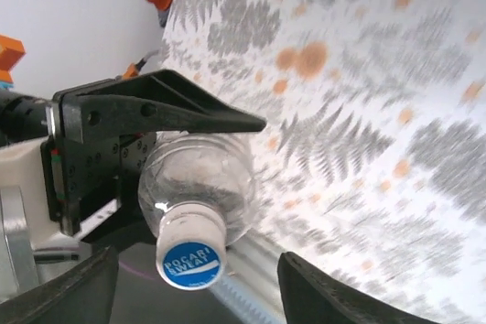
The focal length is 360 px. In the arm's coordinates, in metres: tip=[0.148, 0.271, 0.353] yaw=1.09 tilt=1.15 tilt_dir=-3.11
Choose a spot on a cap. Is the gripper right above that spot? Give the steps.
Cap: at (192, 230)
Where the gripper would land: (197, 257)
Error right in the picture ≈ 0.000 m
Error up in the picture ≈ 0.011 m
Picture right, in the arm's axes = (cos(yaw), sin(yaw)) = (cos(1.09), sin(1.09)) = (0.462, 0.887)
Picture up, in the arm's axes = (-sin(yaw), cos(yaw)) = (-0.887, 0.462)
Move = error right * picture right + error up * picture up = 0.000 * (0.462, 0.887) + 0.011 * (-0.887, 0.462) = (-0.010, 0.005) m
New position = tip + move = (0.148, 0.271) + (-0.010, 0.005) = (0.138, 0.276) m
Length of the move = sqrt((-0.010)^2 + 0.005^2) = 0.011 m
Lined up (within 0.02 m)? 0.011 < 0.02, so yes
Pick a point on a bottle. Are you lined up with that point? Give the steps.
Bottle: at (196, 185)
Where the gripper would land: (197, 257)
Error right in the picture ≈ -0.023 m
Error up in the picture ≈ 0.034 m
Picture right, in the arm's axes = (cos(yaw), sin(yaw)) = (cos(1.09), sin(1.09)) = (0.462, 0.887)
Picture up, in the arm's axes = (-sin(yaw), cos(yaw)) = (-0.887, 0.462)
Move = error right * picture right + error up * picture up = -0.023 * (0.462, 0.887) + 0.034 * (-0.887, 0.462) = (-0.041, -0.005) m
New position = tip + move = (0.148, 0.271) + (-0.041, -0.005) = (0.107, 0.266) m
Length of the move = sqrt((-0.041)^2 + (-0.005)^2) = 0.041 m
Lined up (within 0.02 m)? 0.041 >= 0.02, so no
